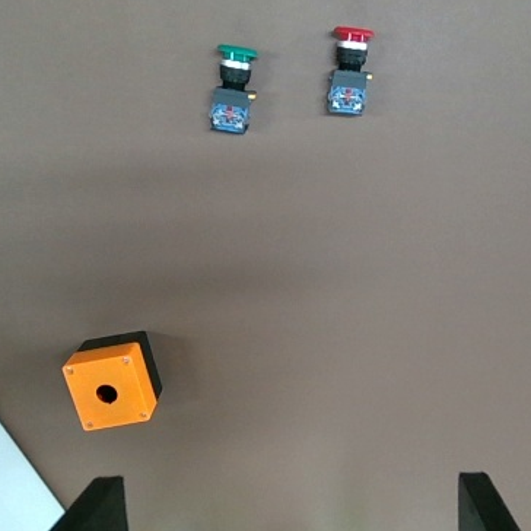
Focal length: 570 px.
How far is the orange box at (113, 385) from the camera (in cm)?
62.1
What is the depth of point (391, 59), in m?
0.554
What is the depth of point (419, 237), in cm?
61.2
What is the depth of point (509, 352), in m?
0.662
